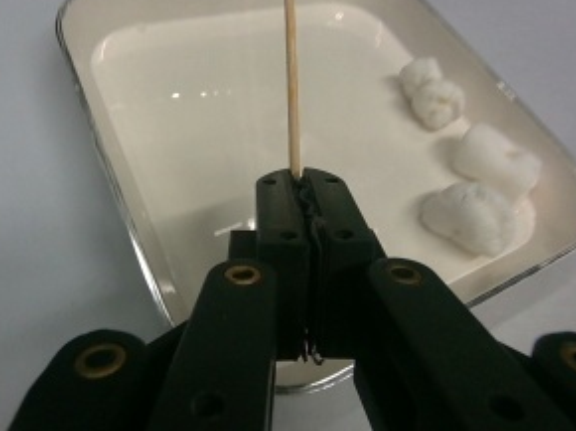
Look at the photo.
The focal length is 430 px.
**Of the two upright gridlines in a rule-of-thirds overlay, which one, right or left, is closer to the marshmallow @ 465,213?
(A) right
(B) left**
(A)

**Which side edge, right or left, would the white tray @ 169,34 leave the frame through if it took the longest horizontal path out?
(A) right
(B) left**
(A)

